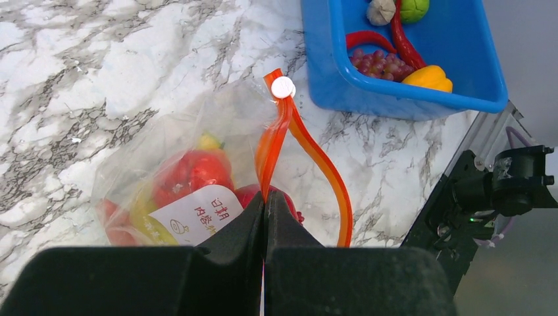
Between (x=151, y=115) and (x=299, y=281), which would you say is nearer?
(x=299, y=281)

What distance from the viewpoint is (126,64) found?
0.349 m

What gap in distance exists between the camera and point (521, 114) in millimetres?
642

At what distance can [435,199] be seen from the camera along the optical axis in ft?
1.613

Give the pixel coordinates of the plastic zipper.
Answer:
(268, 155)

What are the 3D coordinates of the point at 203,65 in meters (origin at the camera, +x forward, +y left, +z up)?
(0.388, 0.106, 0.131)

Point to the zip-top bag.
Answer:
[191, 170]

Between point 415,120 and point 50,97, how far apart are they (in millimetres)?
529

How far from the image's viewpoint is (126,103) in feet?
1.107

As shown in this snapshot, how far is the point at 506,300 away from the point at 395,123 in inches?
14.24

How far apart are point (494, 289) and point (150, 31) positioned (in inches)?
26.56

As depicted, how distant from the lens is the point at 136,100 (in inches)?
13.49

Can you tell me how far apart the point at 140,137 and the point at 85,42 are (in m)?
0.133

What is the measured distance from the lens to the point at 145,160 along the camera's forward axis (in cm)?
32.6

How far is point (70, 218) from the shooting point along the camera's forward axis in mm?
288

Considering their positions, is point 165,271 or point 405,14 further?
point 405,14

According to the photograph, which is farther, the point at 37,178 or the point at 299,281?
the point at 37,178

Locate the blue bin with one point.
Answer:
[395,104]

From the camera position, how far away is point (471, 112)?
0.595 m

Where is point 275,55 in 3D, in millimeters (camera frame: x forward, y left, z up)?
(438, 10, 163)
